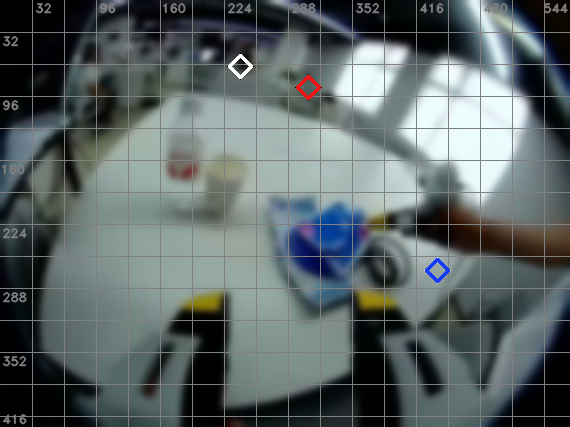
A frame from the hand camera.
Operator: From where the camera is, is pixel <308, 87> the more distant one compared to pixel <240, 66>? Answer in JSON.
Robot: {"answer": true}
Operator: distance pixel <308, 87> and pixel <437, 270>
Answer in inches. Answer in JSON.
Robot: {"answer_in": 134.4}
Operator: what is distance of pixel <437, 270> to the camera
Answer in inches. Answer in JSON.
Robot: {"answer_in": 16.6}
